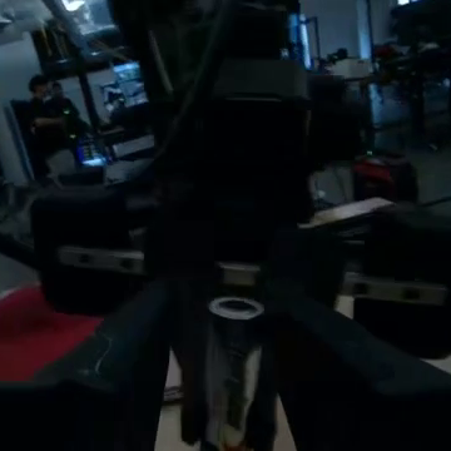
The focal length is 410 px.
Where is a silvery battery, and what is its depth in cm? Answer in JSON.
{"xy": [231, 342], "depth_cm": 10.7}
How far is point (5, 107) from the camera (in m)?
4.624
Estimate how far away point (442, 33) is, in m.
4.118
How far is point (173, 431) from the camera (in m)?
0.360
